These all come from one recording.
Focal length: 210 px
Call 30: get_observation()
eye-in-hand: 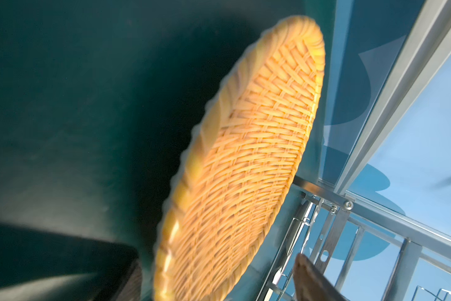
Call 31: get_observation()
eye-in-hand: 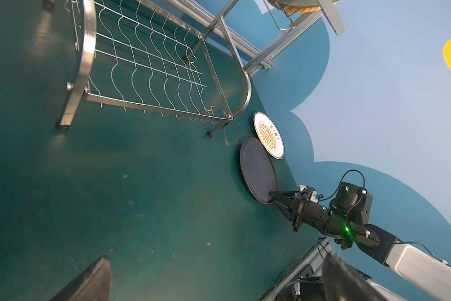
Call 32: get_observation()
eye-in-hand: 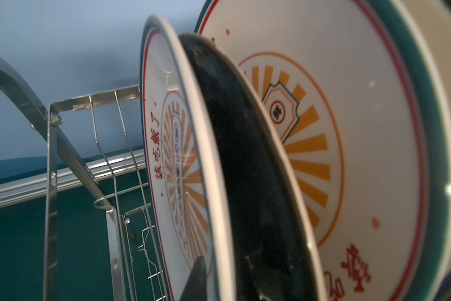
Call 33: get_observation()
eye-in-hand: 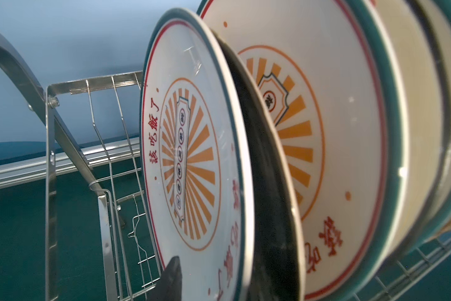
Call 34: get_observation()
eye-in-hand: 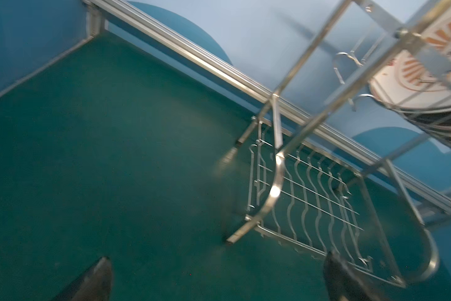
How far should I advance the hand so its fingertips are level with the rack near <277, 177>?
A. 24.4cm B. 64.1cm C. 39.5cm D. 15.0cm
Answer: D
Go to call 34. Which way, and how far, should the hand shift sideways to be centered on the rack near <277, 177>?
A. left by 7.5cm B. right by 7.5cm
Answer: B
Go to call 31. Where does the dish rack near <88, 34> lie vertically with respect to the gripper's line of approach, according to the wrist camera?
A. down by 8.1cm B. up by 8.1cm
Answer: B
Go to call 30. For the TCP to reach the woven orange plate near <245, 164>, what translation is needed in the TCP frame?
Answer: right by 1.7cm, up by 1.6cm, forward by 4.6cm
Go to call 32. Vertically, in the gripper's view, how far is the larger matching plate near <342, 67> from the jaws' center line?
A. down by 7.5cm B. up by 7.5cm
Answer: B
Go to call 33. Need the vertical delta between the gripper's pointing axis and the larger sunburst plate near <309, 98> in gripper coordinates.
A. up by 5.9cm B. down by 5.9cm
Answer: A
